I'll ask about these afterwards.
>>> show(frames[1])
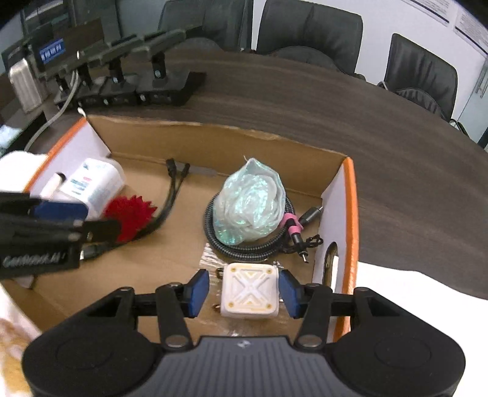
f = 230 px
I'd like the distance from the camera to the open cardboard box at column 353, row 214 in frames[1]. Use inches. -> 6.0
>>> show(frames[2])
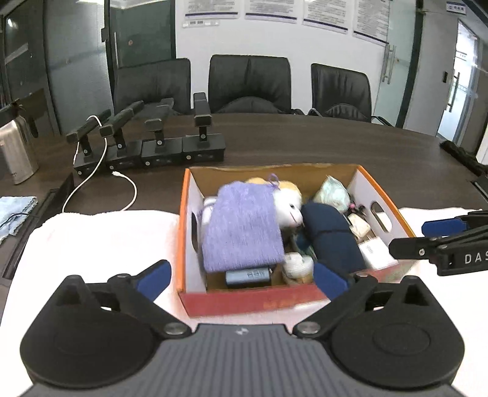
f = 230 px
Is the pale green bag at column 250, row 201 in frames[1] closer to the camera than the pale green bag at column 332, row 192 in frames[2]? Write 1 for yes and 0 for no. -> 1
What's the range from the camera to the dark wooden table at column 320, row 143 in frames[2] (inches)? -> 25.0
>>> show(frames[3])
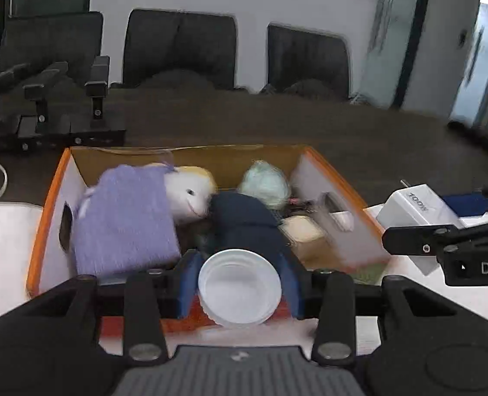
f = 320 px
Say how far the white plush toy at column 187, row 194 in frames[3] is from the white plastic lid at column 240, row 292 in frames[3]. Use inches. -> 6.9
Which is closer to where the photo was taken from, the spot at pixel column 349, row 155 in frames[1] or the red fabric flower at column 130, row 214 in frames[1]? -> red fabric flower at column 130, row 214 in frames[1]
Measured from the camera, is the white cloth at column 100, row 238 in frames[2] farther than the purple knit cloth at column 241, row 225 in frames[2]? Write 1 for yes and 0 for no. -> 1
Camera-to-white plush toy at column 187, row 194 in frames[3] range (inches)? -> 11.8
